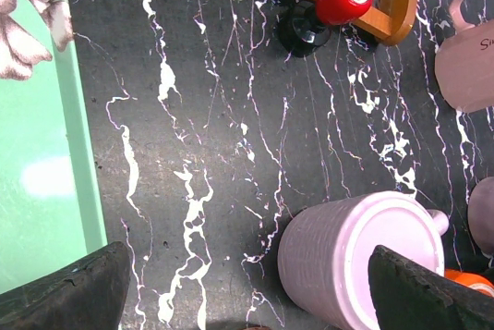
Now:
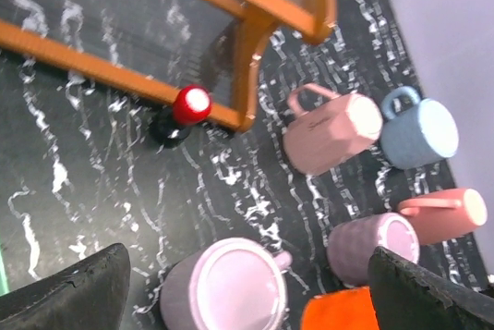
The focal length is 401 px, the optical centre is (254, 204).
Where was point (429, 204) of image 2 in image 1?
out of view
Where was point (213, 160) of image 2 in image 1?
[350, 79]
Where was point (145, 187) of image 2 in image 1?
[266, 105]
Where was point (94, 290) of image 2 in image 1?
on the gripper
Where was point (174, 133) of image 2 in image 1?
[311, 36]
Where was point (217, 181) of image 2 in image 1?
[352, 107]
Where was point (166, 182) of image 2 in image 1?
[292, 102]
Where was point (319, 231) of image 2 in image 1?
[462, 184]
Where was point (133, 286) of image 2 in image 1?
[244, 228]
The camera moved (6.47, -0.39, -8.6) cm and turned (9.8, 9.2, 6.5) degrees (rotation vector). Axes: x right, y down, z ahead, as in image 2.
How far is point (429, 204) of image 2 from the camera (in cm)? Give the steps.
Match in image 1: out of view, so can't triangulate
Depth by eye ≈ 60.4 cm
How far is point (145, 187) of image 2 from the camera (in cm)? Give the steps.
Match in image 1: (266, 105)
Lens distortion: small
With the camera's turn undone = (266, 105) rotated by (-9.8, -9.2, -6.5) degrees = (195, 178)
Parallax in x = 195 − 145 = 50 px
Pixels from centre = 195 − 254 = -59 px
Depth = (focal length × move right − pixels from centre × move ahead) ÷ parallax = (401 × 6.47 − (-59) × (-8.6)) ÷ 50 = (2594.47 − 507.4) ÷ 50 = 2087.07 ÷ 50 = 41.7 cm
